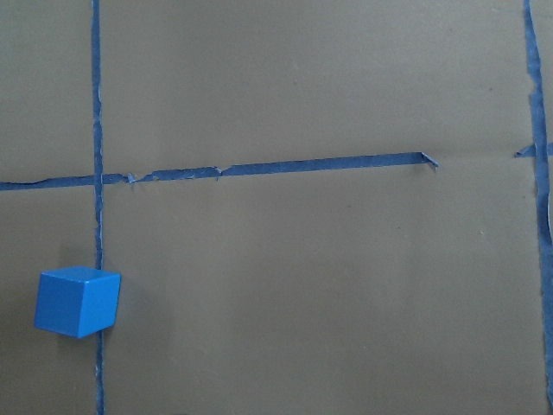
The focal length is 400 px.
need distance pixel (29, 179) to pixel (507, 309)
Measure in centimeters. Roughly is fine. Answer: Approximately 46 centimeters.
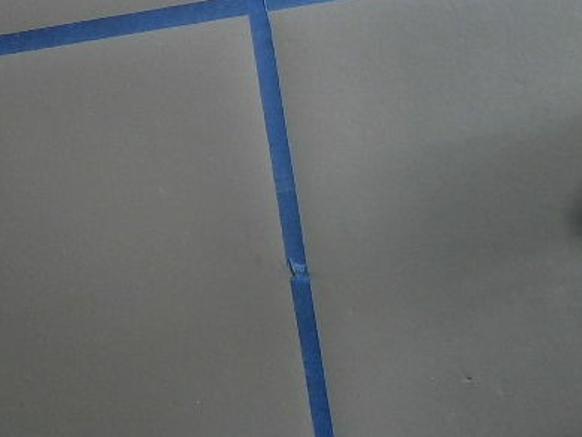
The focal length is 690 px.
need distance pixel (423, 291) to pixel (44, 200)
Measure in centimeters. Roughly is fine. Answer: Approximately 20 centimeters.
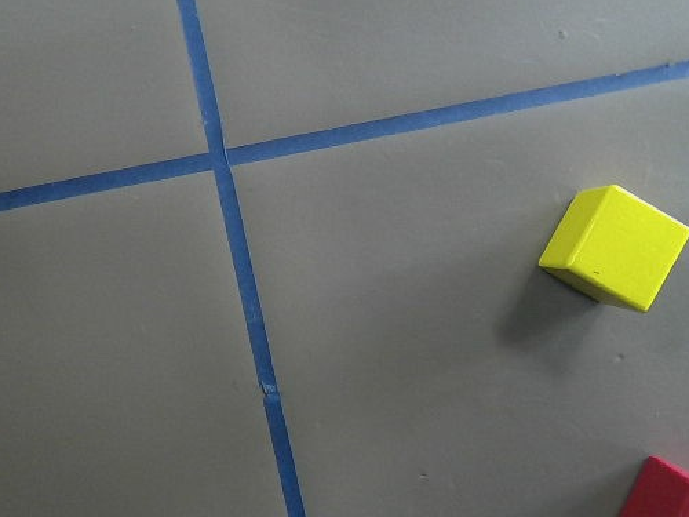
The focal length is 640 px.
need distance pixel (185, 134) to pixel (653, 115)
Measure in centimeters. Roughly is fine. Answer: Approximately 27 centimeters.
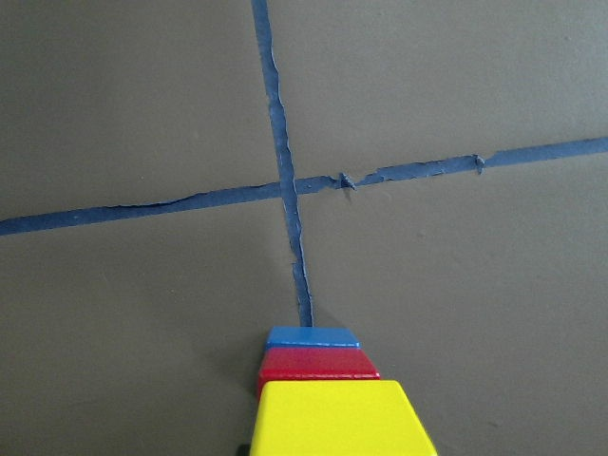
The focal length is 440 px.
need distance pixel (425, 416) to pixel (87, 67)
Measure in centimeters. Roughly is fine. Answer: Approximately 31 centimeters.
